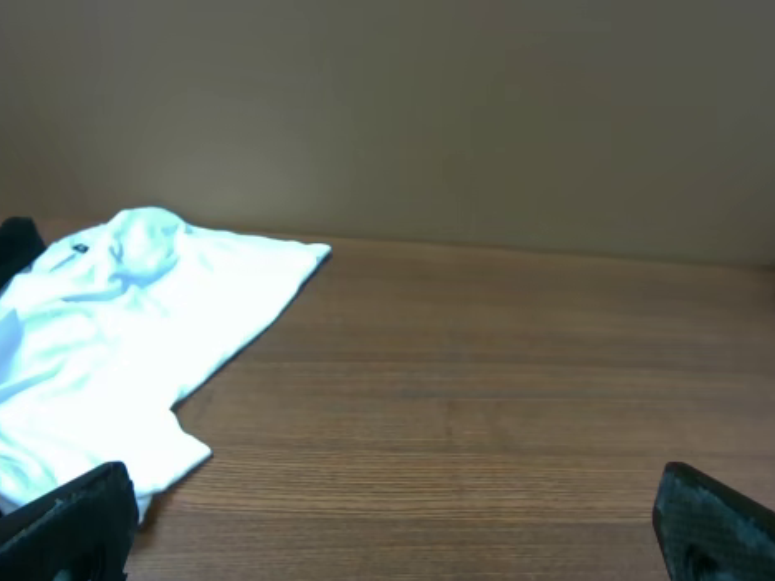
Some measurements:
Which way is the white garment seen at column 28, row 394 from the gripper, left or right?

left

How far ahead of your fingertips is the white garment, counting only the way the gripper faces?

~204 millimetres

